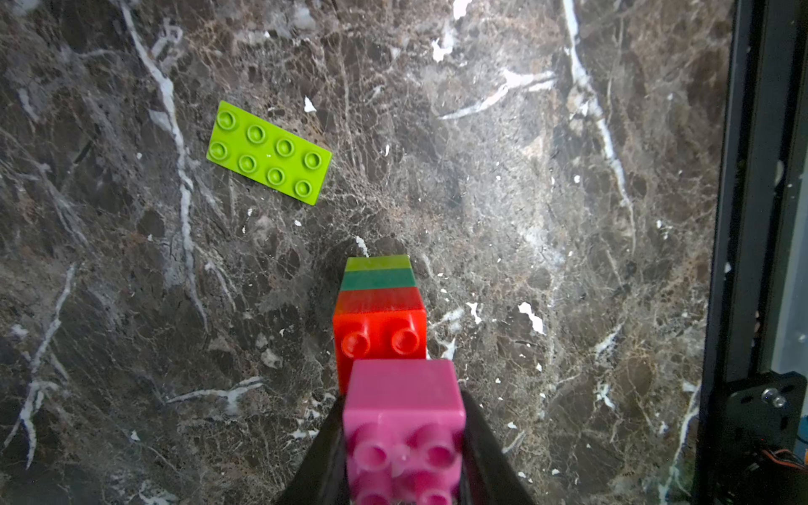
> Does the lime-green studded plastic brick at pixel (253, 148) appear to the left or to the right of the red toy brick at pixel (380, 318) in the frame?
Left
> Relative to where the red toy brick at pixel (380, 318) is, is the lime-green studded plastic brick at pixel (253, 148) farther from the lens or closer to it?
Farther
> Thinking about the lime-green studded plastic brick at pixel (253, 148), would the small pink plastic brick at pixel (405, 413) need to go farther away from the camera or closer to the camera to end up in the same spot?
Farther
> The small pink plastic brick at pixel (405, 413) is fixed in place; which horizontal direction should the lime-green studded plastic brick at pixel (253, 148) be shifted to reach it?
Right
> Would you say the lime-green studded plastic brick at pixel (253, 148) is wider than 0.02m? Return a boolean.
True
